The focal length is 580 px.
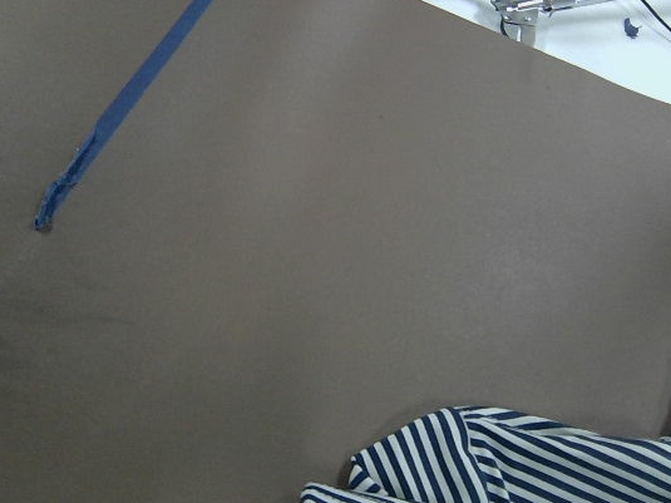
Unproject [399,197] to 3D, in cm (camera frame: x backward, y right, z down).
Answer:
(-30.1, 3.3, -2.8)

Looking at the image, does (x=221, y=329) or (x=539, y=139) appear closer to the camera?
(x=221, y=329)

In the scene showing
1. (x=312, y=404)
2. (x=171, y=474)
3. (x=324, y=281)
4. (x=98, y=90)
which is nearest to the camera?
(x=171, y=474)

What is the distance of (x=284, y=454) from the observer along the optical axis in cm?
22.2

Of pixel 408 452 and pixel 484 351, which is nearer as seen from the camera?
pixel 408 452

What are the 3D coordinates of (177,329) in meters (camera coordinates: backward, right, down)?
(-0.237, -0.064, 0.032)

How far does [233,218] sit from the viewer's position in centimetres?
27.0

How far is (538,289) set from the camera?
29.1cm

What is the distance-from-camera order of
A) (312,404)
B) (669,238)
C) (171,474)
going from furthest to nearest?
(669,238), (312,404), (171,474)

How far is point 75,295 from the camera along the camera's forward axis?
23.4 centimetres

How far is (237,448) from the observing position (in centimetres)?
21.9

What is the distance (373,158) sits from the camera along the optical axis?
0.310 metres

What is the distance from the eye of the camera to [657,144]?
1.230 feet

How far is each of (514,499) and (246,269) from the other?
0.477 ft

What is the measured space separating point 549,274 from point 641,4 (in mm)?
539

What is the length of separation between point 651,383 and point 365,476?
152 mm

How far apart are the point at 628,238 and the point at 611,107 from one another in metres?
0.106

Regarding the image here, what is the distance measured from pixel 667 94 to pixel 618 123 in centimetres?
28.6

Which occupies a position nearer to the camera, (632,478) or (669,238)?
(632,478)

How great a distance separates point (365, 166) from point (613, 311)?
5.76 inches

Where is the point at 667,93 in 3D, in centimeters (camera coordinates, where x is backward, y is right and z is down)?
(-60.1, 34.2, -16.3)

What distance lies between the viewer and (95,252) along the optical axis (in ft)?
0.803

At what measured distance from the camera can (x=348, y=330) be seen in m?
0.255
